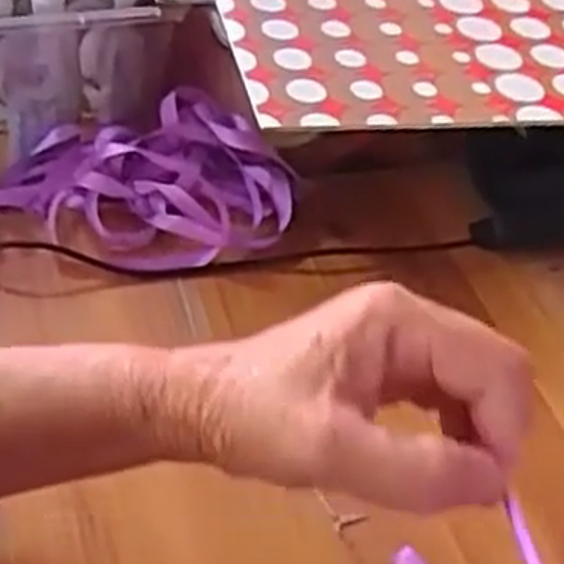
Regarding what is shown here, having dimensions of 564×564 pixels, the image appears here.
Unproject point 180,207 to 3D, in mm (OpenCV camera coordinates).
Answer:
(-58, -42, 586)

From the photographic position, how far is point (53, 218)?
1.960 feet

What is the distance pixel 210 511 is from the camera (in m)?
0.454

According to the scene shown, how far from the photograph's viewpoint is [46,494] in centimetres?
45.1

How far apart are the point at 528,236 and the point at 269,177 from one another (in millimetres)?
153

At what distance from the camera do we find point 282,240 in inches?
23.28

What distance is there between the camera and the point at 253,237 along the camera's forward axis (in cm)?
58.9

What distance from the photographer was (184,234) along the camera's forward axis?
58.4cm

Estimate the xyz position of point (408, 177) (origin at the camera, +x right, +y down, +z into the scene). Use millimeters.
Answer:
(76, -64, 645)

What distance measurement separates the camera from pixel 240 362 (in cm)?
34.2

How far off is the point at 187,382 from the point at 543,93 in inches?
12.20

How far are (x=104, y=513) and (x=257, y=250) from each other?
0.190 metres

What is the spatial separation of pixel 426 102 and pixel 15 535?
293 mm

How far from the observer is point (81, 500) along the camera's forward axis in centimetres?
45.1

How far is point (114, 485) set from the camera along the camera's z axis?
17.96 inches

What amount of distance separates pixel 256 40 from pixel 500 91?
0.134m

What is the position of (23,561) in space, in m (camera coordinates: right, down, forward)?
(-0.111, 0.120, 0.438)
